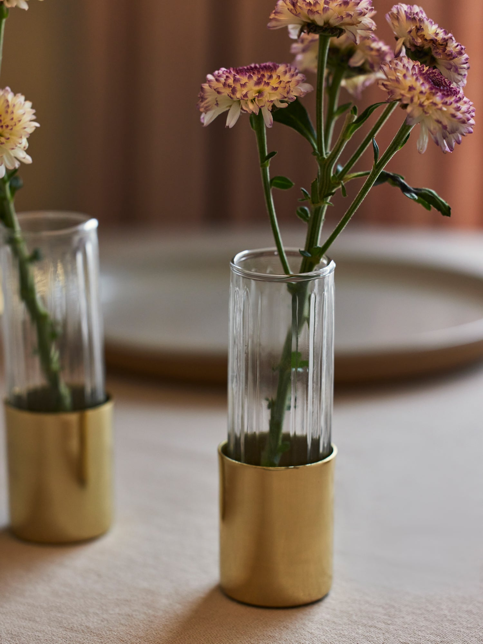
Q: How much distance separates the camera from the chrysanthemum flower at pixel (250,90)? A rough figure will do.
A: Around 453 millimeters.
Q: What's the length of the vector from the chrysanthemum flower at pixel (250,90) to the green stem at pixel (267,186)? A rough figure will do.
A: Around 45 millimeters.
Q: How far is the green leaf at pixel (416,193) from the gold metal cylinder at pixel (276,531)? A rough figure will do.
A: Around 157 millimeters.
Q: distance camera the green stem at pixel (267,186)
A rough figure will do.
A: Around 484 millimeters.
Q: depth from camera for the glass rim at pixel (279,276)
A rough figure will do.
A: Around 487 millimeters.
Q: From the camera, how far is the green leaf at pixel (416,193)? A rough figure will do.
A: Around 476 millimeters.
